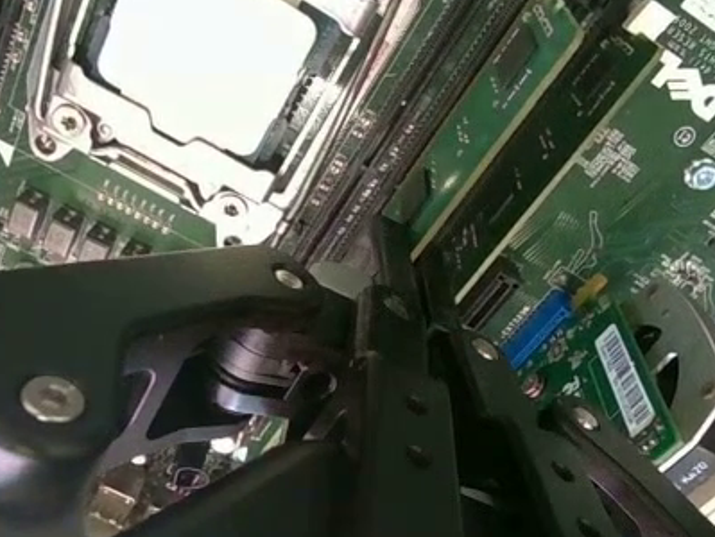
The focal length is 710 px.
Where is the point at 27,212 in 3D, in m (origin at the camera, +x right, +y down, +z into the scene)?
(-0.090, -0.015, 0.192)

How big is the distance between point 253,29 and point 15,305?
10.1 cm

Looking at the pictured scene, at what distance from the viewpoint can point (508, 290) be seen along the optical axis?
0.193 metres

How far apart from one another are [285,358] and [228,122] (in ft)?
0.258

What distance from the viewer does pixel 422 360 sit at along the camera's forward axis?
12.1 centimetres

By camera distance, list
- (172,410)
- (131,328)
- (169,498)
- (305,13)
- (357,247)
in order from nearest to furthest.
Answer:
(131,328) < (172,410) < (305,13) < (357,247) < (169,498)

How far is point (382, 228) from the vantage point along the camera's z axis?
16.6 centimetres

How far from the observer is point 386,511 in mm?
75

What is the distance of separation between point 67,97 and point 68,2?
0.022 m

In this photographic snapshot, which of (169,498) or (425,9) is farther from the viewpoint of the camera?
(169,498)

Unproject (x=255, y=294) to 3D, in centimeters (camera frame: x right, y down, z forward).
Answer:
(-1.6, 0.4, 11.2)

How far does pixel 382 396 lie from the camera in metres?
0.096

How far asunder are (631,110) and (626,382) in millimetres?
67

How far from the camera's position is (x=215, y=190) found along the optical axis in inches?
7.43

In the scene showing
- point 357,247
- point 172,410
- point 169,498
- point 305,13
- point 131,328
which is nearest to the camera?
point 131,328

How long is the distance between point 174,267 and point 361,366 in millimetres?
32

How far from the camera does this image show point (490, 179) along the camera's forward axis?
0.178 m

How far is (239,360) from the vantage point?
0.383 ft

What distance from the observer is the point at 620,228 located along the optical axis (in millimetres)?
190

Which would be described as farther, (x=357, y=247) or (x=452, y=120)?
(x=357, y=247)

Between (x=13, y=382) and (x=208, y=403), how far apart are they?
0.047 meters

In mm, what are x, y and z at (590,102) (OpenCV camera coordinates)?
(49, -35, 151)

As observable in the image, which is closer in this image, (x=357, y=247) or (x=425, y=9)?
(x=425, y=9)
